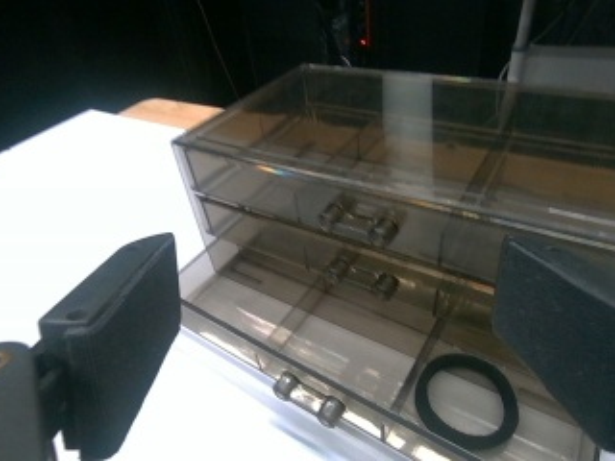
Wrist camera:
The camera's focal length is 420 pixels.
Measured from the camera, the spot at pixel (510, 294) is 3.6 inches away.
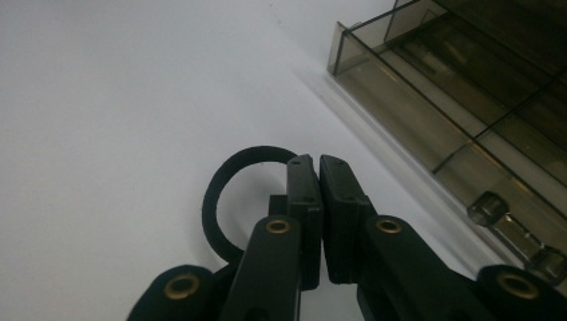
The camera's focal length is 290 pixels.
Measured from the camera, the spot at pixel (238, 130) is 5.6 inches away.
